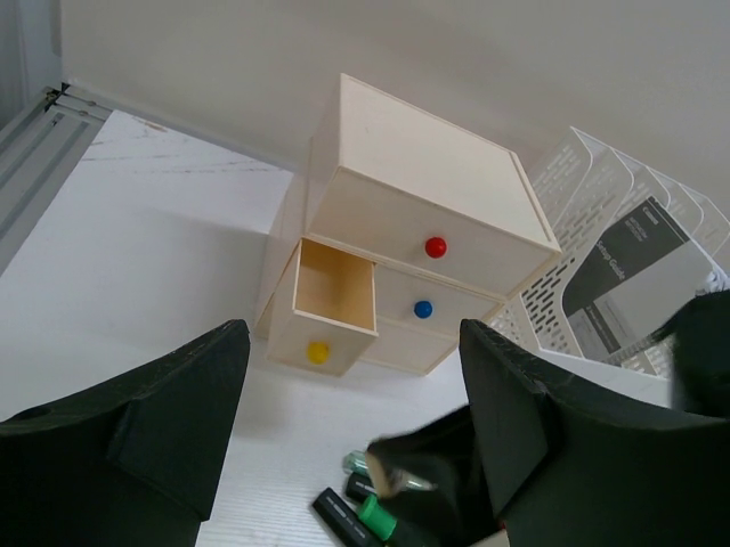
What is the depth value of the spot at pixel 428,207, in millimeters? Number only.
370
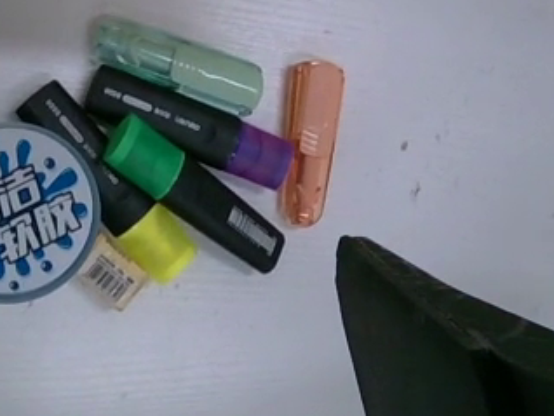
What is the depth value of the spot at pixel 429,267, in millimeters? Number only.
409
